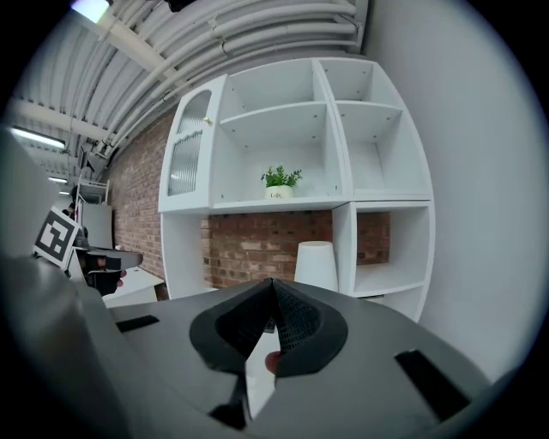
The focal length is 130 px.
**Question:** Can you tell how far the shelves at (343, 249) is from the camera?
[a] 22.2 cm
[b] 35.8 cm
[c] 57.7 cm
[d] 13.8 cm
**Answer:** [b] 35.8 cm

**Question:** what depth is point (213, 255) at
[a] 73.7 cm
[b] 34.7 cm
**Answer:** [a] 73.7 cm

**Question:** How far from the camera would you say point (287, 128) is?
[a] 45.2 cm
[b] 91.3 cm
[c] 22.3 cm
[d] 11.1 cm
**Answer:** [a] 45.2 cm

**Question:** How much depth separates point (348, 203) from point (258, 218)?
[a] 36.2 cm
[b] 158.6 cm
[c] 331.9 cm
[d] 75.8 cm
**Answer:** [a] 36.2 cm

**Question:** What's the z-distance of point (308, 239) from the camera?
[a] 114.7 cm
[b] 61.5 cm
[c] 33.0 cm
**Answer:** [b] 61.5 cm

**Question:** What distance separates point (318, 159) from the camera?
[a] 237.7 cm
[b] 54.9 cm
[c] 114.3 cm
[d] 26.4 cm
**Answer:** [b] 54.9 cm

